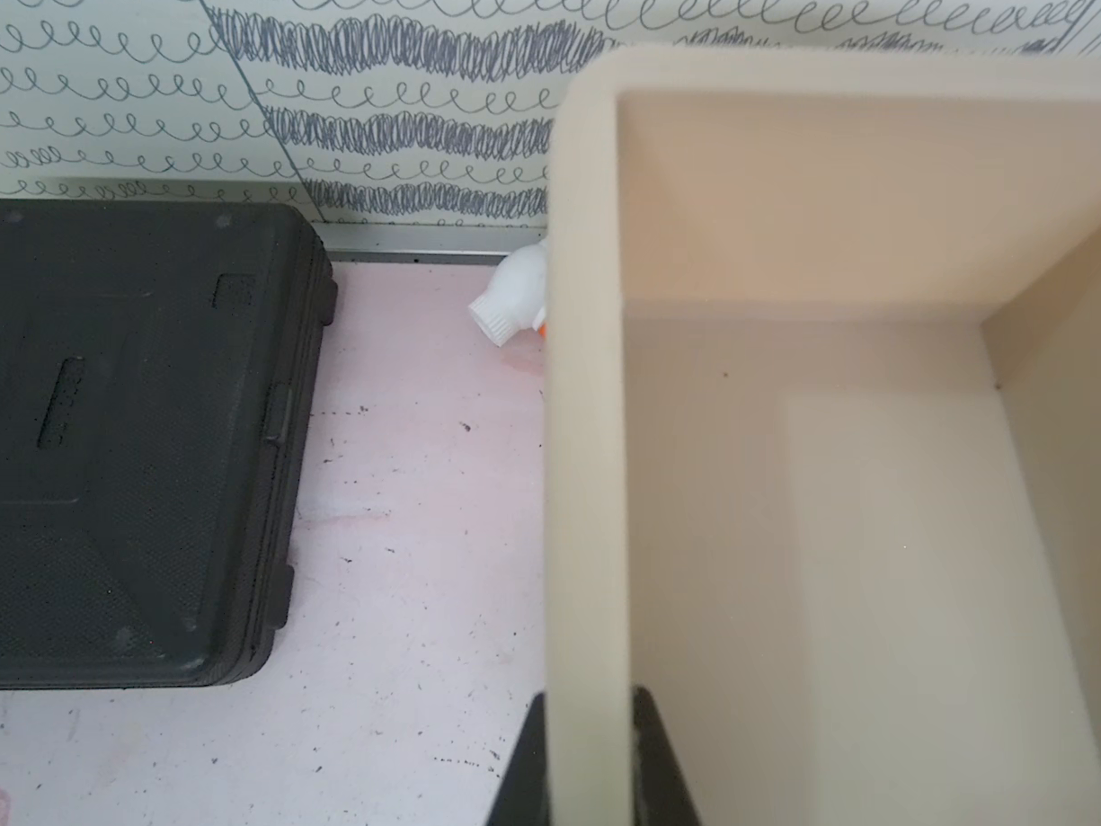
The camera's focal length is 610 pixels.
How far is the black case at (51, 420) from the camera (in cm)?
29.2
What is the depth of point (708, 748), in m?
0.141
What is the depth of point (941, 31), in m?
0.292
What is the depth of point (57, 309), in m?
0.306
